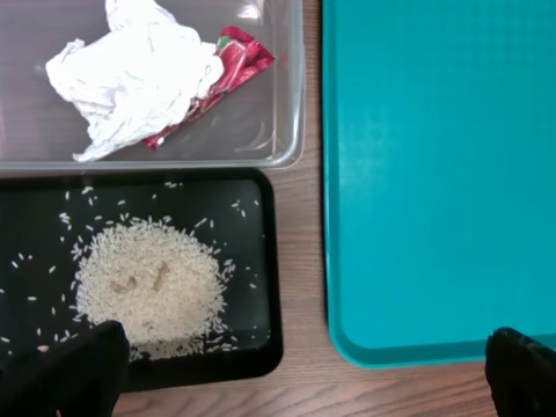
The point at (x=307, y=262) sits 37 cm from the camera.
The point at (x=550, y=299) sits 38 cm from the camera.
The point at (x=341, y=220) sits 37 cm from the camera.
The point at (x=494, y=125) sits 37 cm from the camera.
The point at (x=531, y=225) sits 38 cm from the camera.
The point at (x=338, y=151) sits 36 cm from the camera.
